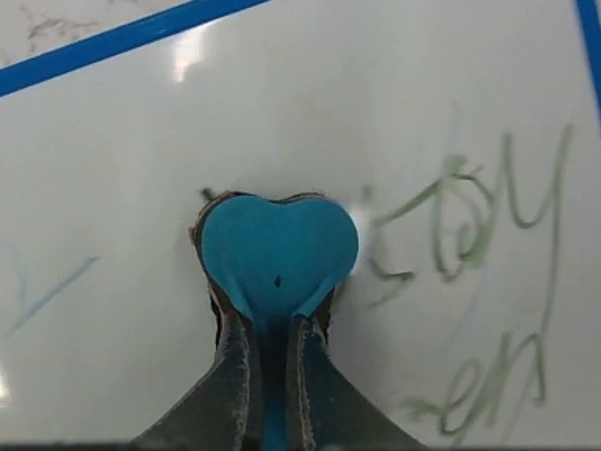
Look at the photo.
Looking at the point at column 240, row 378 and the point at column 590, row 381, what sits nearer the lens is the point at column 240, row 378.
The point at column 587, row 395 appears at a camera distance of 24.4 cm.
Looking at the point at column 399, row 276 and the point at column 341, row 379, the one further back is the point at column 399, row 276.
